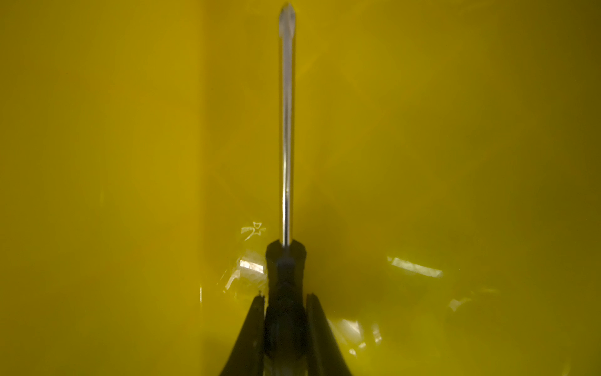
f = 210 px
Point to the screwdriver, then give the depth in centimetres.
column 285, row 130, 7.1 cm
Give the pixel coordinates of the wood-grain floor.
not in this picture
